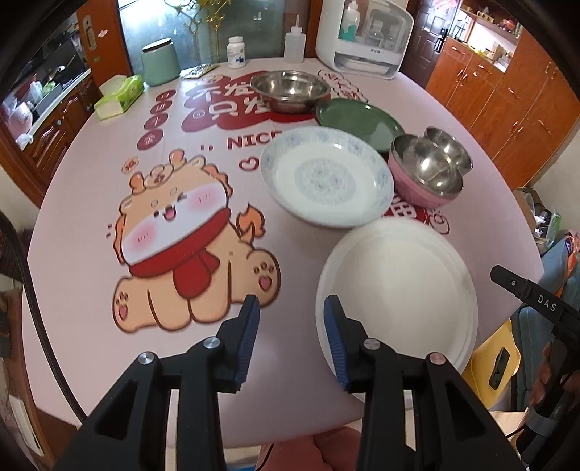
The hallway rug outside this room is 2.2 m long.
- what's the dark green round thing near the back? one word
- bowl
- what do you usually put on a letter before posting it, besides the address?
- a postage stamp
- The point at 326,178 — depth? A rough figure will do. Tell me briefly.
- Looks like 29 cm.
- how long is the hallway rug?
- 2.2 m
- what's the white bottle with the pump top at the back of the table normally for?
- dispensing liquid
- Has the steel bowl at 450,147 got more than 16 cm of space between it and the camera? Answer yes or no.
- Yes
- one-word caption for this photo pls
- Tableware
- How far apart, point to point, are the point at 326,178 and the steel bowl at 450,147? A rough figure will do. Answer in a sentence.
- It's about 28 cm.
